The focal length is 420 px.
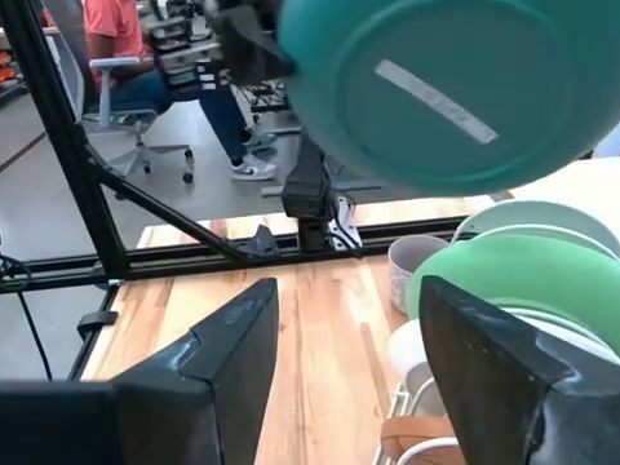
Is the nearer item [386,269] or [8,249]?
[386,269]

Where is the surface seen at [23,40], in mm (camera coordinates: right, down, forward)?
(-379, -254, 548)

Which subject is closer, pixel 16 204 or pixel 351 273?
pixel 351 273

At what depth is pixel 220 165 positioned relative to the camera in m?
2.908

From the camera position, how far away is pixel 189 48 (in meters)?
0.342

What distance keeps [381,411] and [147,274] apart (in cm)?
48.3

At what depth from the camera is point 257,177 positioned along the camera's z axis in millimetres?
2623

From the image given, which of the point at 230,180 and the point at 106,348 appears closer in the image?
the point at 106,348

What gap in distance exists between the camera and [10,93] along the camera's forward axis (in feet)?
14.881

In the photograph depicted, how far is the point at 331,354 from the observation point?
591 millimetres

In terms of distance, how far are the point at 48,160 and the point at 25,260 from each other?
284.1 centimetres

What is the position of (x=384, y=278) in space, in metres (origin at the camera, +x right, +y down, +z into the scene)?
(0.128, 0.079, 0.723)

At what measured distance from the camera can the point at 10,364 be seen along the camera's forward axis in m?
1.575

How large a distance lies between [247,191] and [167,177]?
0.642 metres

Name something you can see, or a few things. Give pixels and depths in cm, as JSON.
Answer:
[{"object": "table", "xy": [328, 342], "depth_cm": 61.0}]

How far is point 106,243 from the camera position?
726 millimetres

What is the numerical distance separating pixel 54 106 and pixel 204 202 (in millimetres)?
1892

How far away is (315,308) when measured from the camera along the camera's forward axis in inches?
26.48
